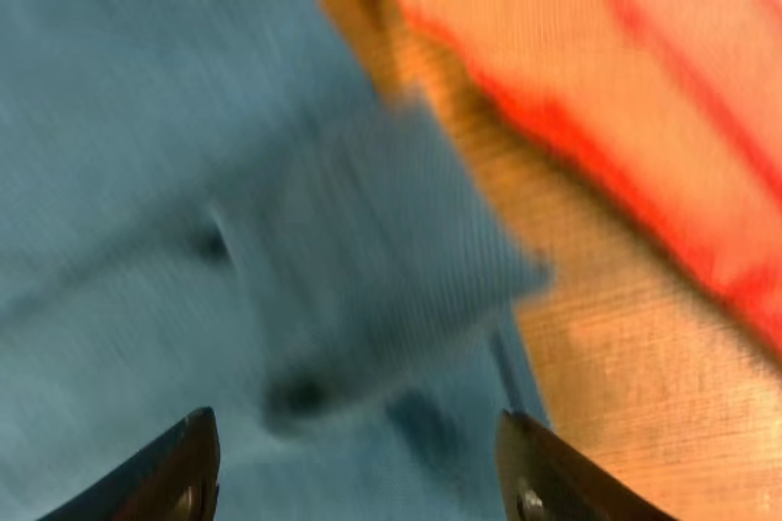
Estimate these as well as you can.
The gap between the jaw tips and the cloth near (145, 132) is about 10 centimetres.
